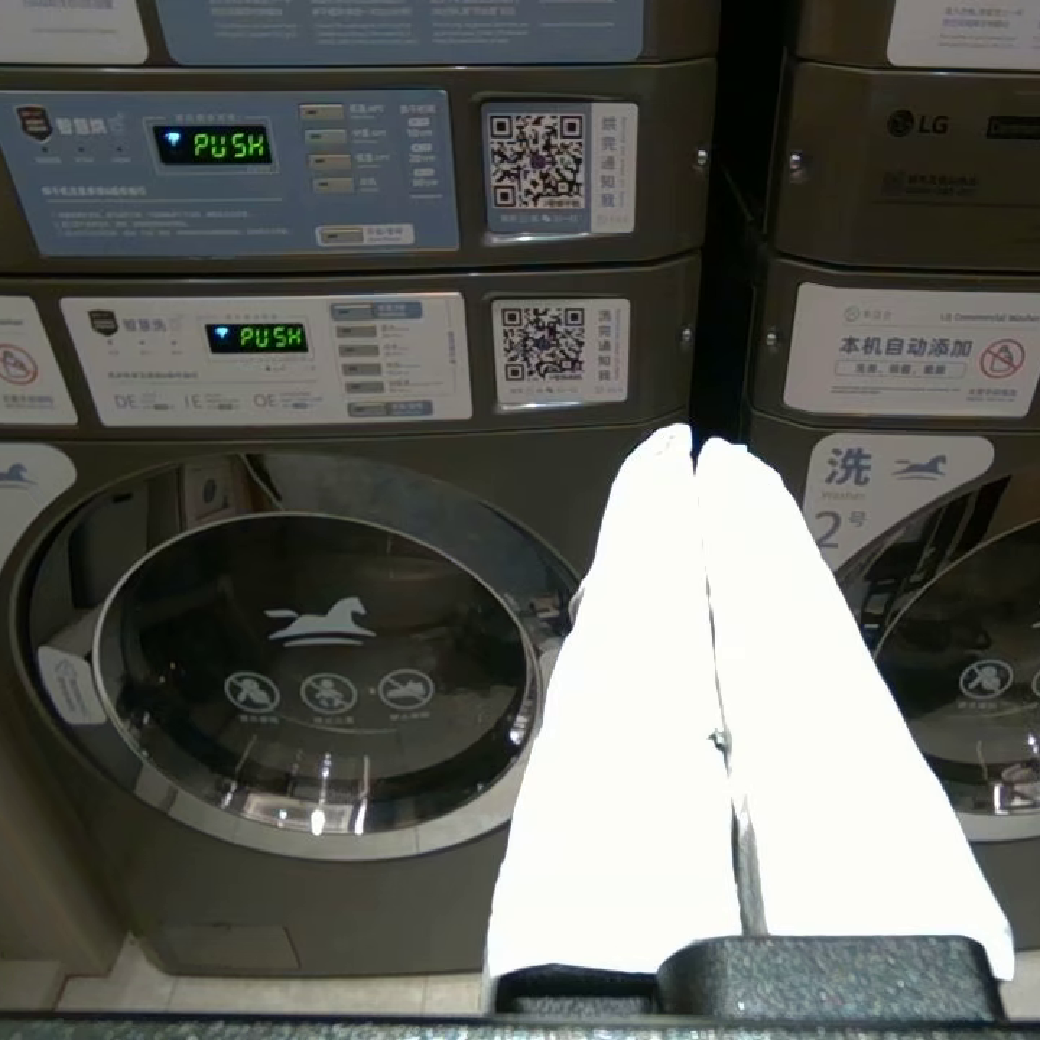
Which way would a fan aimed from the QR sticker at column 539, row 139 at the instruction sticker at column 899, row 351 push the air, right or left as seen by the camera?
right
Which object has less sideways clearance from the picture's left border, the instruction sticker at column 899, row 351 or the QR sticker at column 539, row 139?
the QR sticker
